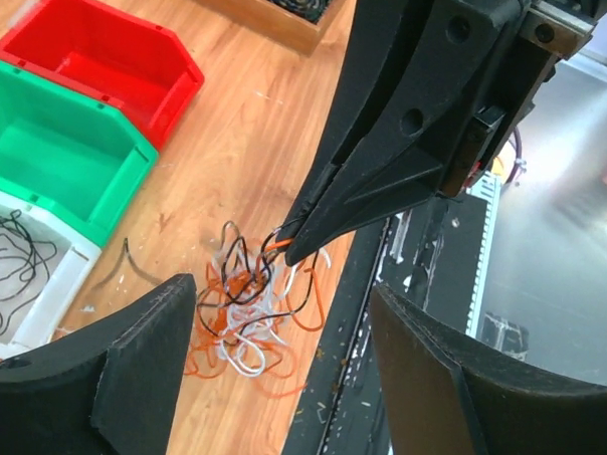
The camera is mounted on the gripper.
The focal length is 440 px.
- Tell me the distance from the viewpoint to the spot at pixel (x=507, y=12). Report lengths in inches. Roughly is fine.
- 5 inches
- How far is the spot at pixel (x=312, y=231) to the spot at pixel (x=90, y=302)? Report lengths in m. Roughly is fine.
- 0.32 metres
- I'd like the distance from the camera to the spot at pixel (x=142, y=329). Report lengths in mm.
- 93 millimetres
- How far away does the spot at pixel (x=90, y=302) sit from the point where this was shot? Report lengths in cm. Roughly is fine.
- 41 centimetres
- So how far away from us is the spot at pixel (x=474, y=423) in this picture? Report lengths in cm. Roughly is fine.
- 7 centimetres
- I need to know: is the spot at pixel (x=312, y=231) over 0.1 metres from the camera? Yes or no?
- yes
